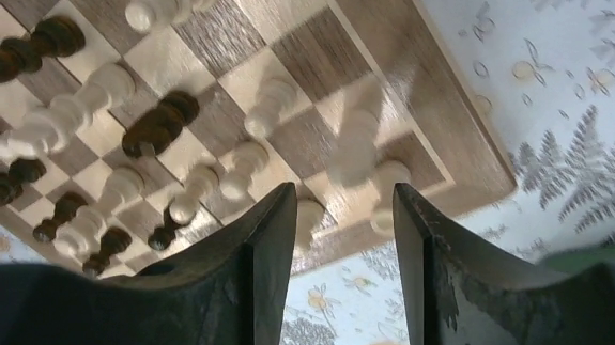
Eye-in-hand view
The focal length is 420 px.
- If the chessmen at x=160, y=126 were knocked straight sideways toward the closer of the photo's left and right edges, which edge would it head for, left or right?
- left
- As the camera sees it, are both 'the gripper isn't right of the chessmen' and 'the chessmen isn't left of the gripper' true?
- no
